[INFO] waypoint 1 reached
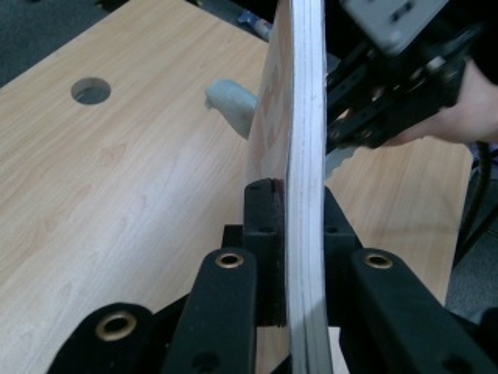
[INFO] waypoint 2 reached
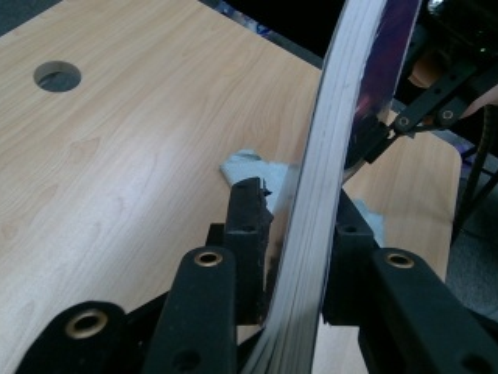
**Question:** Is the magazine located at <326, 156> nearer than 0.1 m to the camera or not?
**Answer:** Yes

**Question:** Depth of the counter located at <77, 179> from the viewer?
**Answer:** 0.339 m

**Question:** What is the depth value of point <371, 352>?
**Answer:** 0.071 m

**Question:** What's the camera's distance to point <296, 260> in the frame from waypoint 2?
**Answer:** 0.072 m

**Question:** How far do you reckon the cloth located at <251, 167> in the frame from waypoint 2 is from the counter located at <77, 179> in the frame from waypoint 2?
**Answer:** 0.185 m

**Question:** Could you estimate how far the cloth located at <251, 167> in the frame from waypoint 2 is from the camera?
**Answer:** 0.393 m

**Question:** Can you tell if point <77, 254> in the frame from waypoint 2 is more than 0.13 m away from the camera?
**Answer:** Yes

